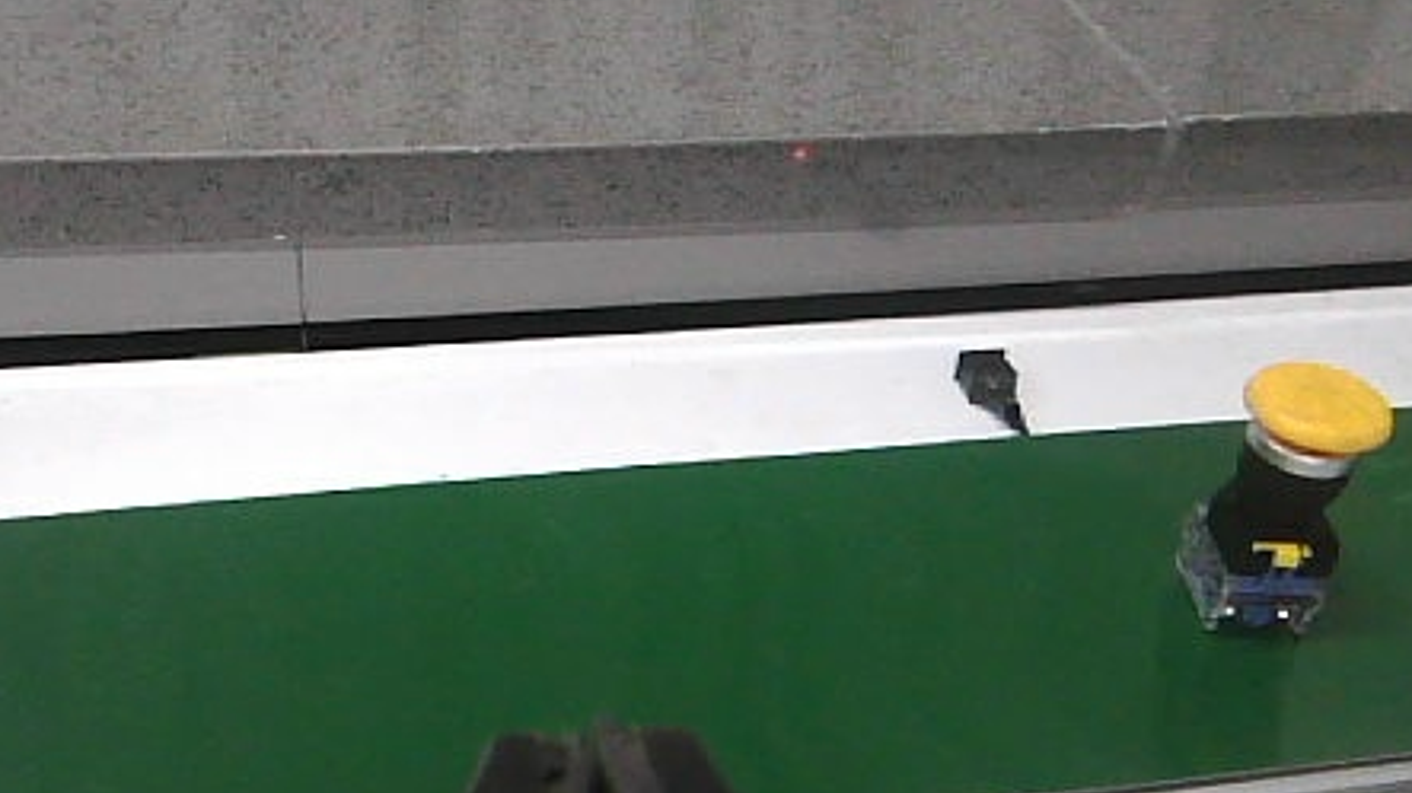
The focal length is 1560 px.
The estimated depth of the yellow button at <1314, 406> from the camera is 42.4 cm.
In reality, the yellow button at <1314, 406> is 3.7 cm wide.
